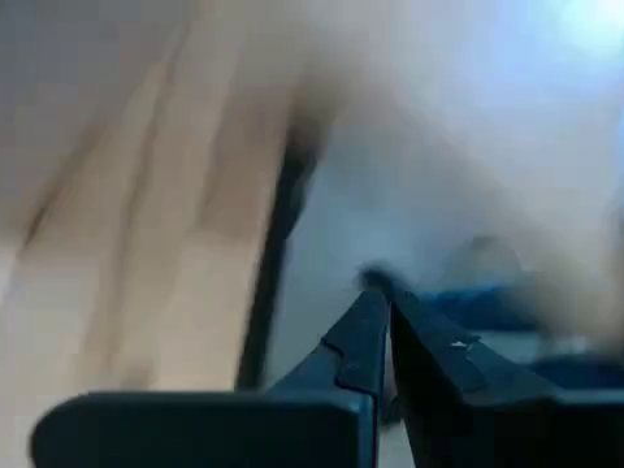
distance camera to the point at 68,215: 0.274 m
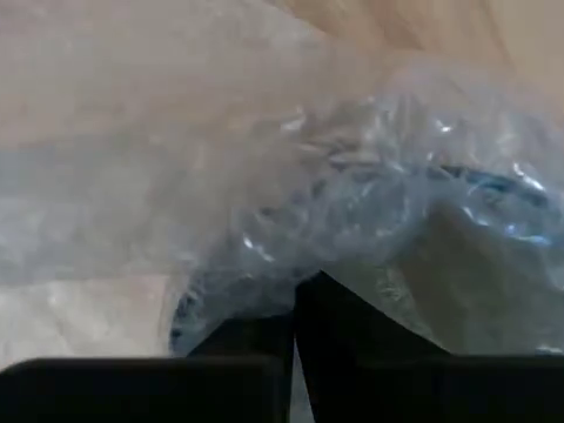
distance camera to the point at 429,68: 0.153 m
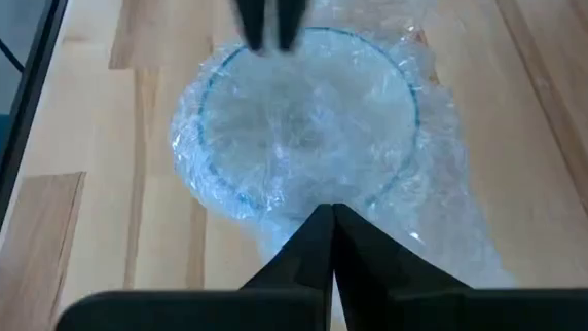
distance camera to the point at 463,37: 0.275 m
